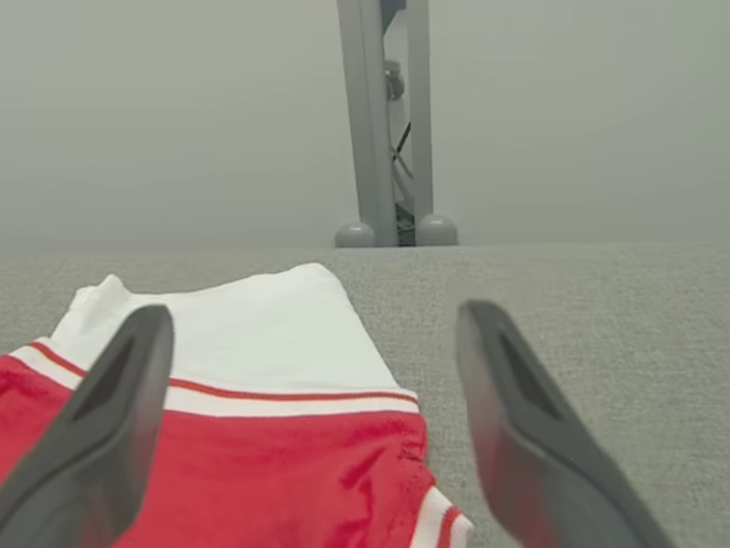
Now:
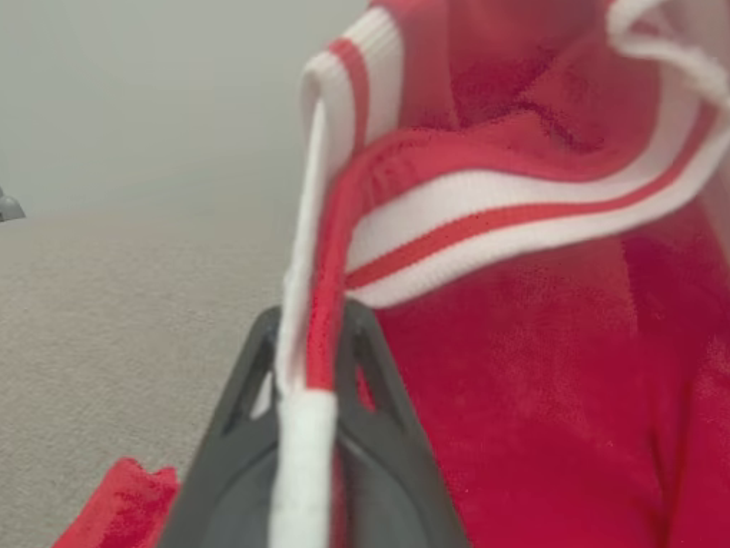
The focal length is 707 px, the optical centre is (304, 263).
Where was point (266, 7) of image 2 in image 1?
out of view
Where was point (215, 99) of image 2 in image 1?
out of view
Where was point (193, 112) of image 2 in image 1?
out of view
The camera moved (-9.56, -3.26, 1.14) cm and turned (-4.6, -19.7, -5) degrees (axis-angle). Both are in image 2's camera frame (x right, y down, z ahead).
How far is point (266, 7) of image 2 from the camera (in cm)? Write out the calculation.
In image 1: out of view, so can't triangulate
Depth ~ 70.5 cm
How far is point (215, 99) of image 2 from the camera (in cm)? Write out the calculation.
In image 1: out of view, so can't triangulate
Depth ~ 79.7 cm
